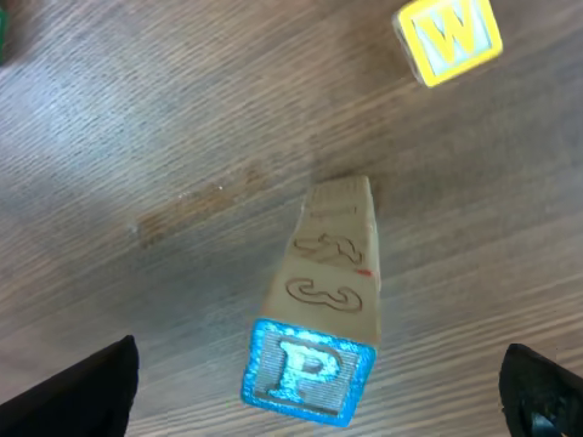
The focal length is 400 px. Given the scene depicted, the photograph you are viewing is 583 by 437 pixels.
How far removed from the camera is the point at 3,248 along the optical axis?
257 mm

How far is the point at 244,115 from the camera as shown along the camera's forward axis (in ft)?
0.641

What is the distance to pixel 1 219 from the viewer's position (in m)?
0.248

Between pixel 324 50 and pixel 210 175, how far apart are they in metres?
0.086

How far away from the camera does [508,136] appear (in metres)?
0.177

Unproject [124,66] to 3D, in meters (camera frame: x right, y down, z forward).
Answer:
(-0.081, -0.074, 0.196)

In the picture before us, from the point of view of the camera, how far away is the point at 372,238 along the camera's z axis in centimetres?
14.1

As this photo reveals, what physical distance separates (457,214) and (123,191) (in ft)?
0.593

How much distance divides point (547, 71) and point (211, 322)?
226 mm

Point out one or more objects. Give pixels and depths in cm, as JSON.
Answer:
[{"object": "tower", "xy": [332, 260], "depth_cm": 12.4}]

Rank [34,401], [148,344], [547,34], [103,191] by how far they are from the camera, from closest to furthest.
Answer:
[34,401], [547,34], [103,191], [148,344]

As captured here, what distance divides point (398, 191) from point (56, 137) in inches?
7.24

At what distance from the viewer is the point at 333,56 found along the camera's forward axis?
17.7 centimetres

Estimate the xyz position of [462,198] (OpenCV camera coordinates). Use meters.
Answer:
(0.086, -0.010, 0.193)

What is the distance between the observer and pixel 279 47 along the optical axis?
180 mm

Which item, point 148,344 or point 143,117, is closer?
point 143,117

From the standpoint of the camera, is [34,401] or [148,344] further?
[148,344]

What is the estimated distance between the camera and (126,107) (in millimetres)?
205
